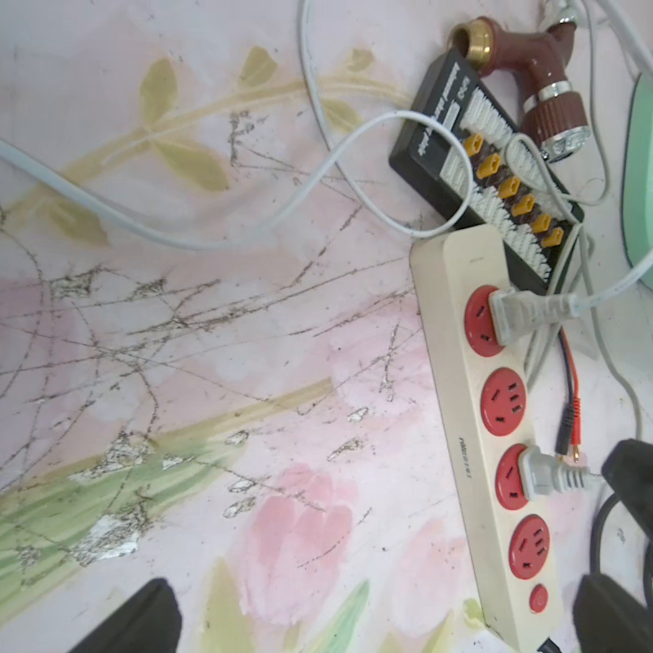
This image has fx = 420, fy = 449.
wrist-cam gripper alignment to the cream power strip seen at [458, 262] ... right 4.3 centimetres; up 3.3 centimetres
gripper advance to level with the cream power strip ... 15.7 centimetres
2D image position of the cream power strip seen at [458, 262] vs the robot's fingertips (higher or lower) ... higher
